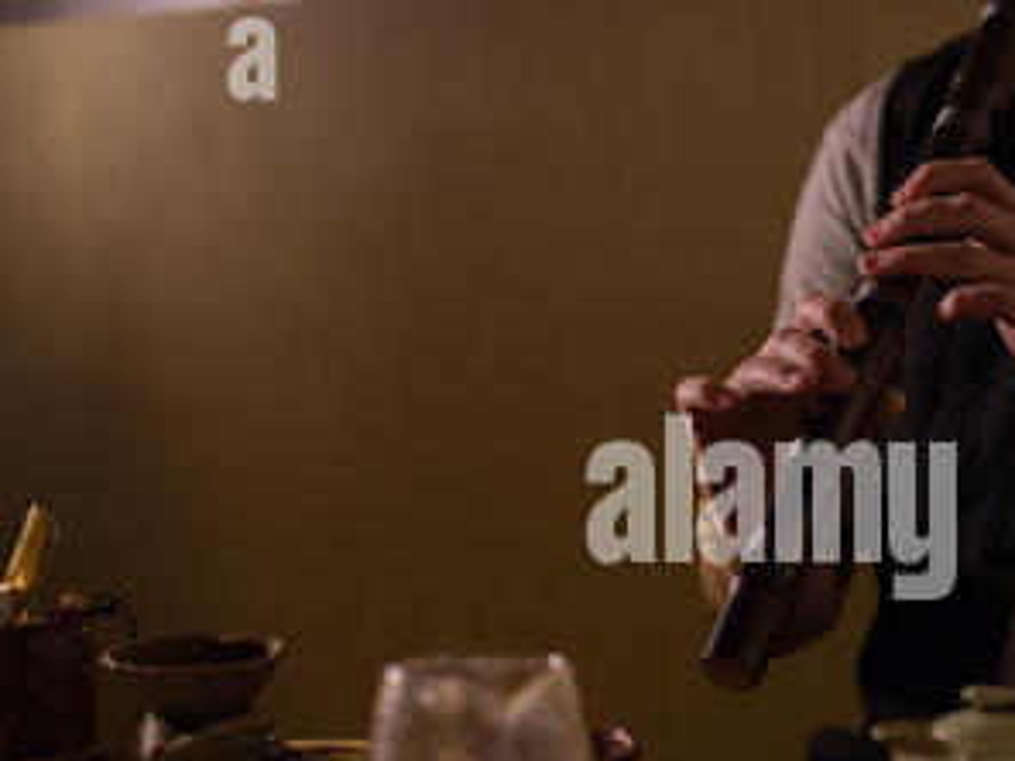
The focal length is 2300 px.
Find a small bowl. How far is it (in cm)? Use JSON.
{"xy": [197, 673], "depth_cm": 101.1}
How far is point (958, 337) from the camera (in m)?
1.437
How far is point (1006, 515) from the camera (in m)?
1.378
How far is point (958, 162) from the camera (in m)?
1.013
